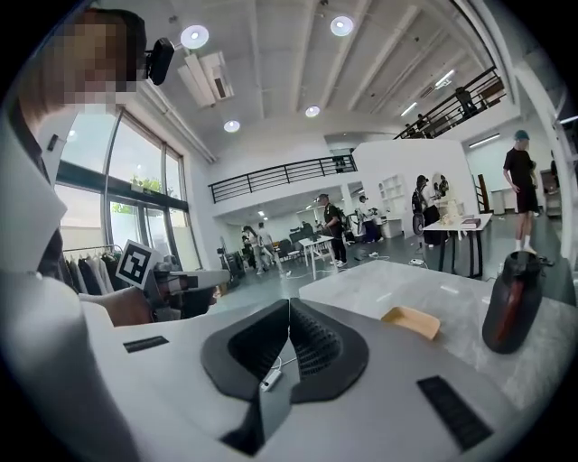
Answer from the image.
**Question:** Give me the depth of point (276, 163).
**Answer:** Seen from the camera, point (276, 163) lies at a depth of 4.91 meters.

**Question:** Give me the depth of point (382, 227).
**Answer:** Seen from the camera, point (382, 227) lies at a depth of 3.87 meters.

**Question:** Give me the depth of point (191, 249).
**Answer:** Seen from the camera, point (191, 249) lies at a depth of 3.31 meters.

